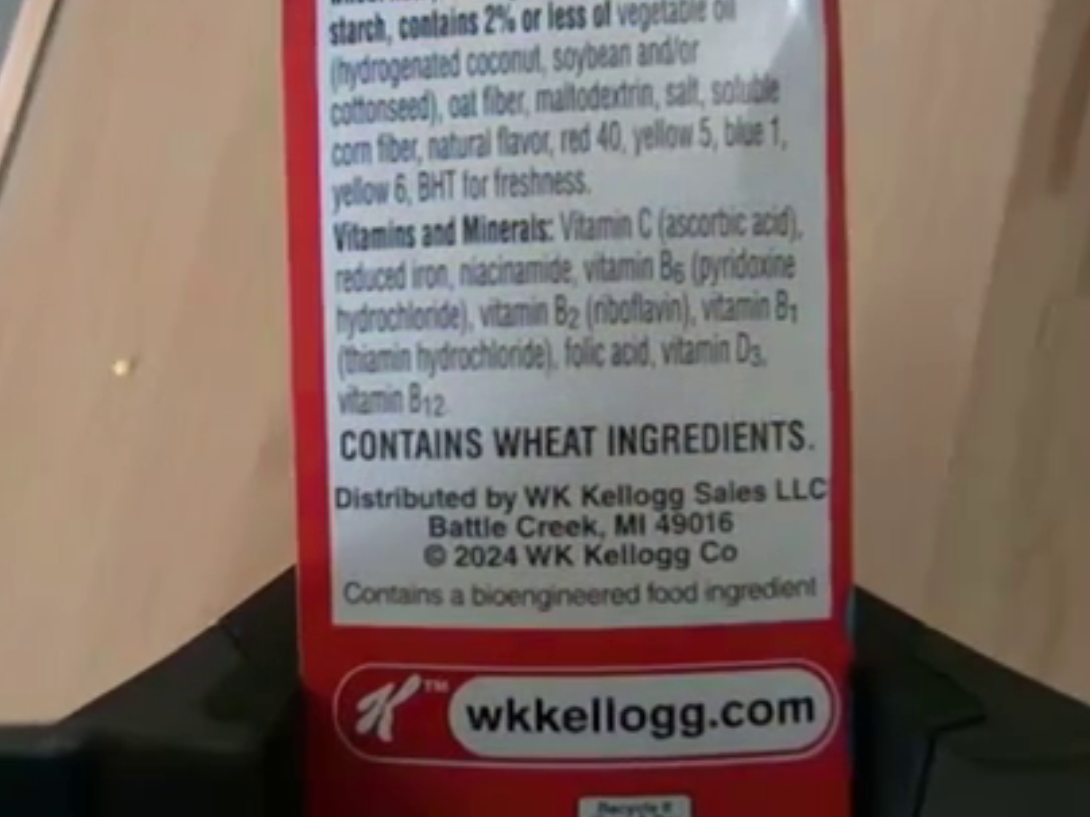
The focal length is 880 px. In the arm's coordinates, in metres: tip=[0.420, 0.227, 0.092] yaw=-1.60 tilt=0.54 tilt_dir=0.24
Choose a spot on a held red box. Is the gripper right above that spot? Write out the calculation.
Held red box: at (570, 376)
Where the gripper would land: (556, 561)
Gap right in the image ≈ 0.005 m
Gap up in the image ≈ 0.014 m
Image right, in the arm's axes = (cos(yaw), sin(yaw)) = (cos(-1.60), sin(-1.60)) = (-0.029, -1.000)
Image up, in the arm's axes = (-sin(yaw), cos(yaw)) = (1.000, -0.029)
Move = gap right × image right + gap up × image up = 0.005 × (-0.029, -1.000) + 0.014 × (1.000, -0.029) = (0.014, -0.005) m
New position = tip + move = (0.420, 0.227) + (0.014, -0.005) = (0.434, 0.222) m
Length of the move = √(0.014² + (-0.005)²) = 0.015 m
Lined up (within 0.02 m)? 0.015 < 0.02, so yes
